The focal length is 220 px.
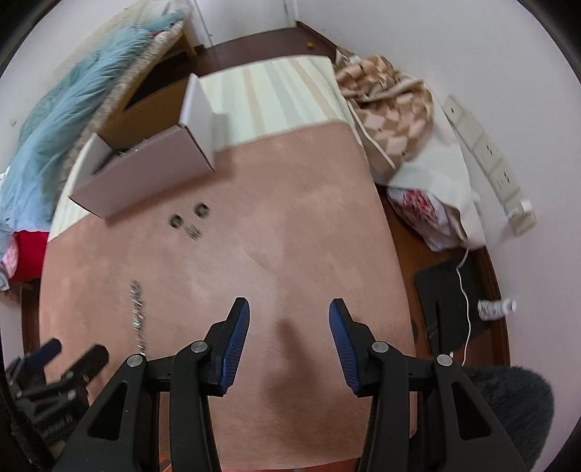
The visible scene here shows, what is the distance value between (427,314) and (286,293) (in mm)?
530

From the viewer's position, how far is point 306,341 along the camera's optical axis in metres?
0.155

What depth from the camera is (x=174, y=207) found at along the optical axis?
21.2 centimetres

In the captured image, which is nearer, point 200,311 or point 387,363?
point 387,363

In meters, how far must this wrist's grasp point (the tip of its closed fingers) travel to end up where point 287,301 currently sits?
0.038

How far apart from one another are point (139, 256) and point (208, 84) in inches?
12.60

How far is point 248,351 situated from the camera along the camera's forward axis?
0.157m

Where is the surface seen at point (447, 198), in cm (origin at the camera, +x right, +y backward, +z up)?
(37.4, -42.1, 11.4)

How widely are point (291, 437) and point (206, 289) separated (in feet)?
0.470

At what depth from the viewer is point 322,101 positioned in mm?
242

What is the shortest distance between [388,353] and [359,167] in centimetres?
17.7

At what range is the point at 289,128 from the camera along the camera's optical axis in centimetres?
22.9

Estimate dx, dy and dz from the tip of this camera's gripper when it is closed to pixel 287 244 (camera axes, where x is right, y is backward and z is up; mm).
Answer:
(-2, -53, 38)

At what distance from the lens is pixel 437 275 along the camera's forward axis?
538mm

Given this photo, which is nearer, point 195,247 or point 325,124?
point 195,247

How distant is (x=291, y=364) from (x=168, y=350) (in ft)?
0.361

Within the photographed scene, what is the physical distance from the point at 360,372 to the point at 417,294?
1.938 feet

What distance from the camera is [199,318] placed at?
0.557 feet

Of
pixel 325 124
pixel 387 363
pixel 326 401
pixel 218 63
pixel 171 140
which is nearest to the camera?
pixel 387 363

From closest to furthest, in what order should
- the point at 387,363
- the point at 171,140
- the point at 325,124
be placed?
the point at 387,363
the point at 171,140
the point at 325,124

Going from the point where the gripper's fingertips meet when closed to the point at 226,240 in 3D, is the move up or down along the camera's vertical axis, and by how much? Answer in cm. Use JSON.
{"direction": "up", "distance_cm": 4.1}

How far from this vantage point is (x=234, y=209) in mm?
200

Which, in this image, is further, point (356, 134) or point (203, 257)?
point (356, 134)

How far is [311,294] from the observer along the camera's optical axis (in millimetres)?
167

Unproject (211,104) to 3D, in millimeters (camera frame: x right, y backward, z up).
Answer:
(-116, -272, 213)

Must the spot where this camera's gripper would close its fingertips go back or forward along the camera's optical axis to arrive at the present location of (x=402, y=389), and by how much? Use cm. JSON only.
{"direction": "back", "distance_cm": 7.7}

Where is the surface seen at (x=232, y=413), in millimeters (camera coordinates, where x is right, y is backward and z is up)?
(-45, -139, -134)
